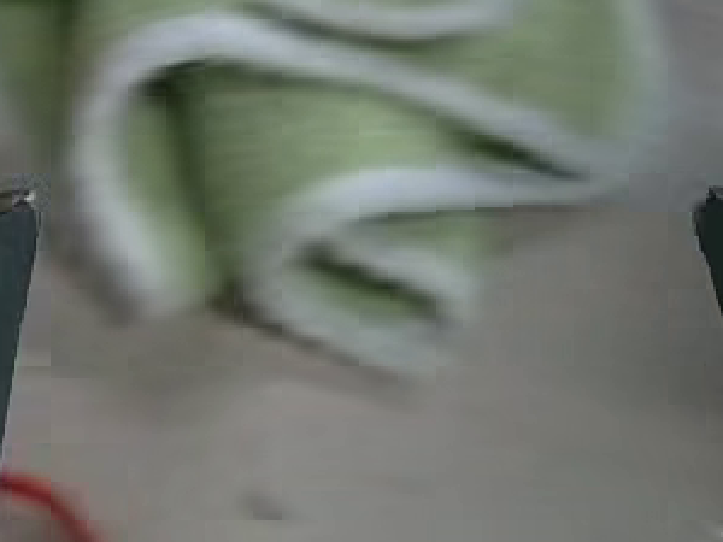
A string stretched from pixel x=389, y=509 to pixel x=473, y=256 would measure 0.06 m.
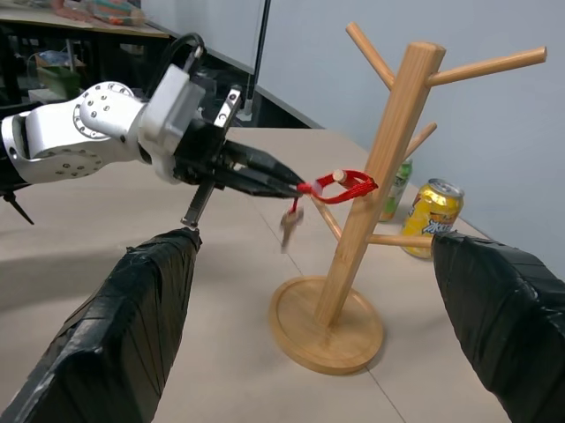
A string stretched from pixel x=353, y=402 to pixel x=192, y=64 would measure 0.31 m.
